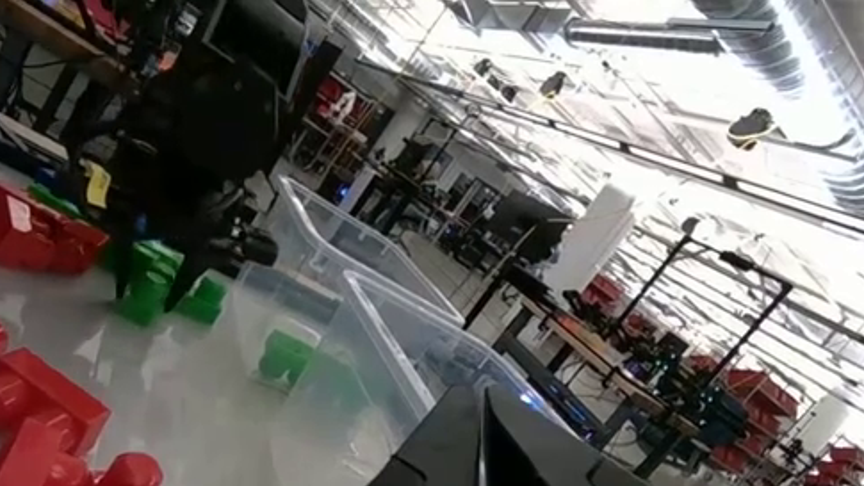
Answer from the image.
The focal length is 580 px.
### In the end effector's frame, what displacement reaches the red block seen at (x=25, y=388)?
Left 221 mm, down 89 mm and forward 180 mm.

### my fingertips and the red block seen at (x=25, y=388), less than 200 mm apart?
No.

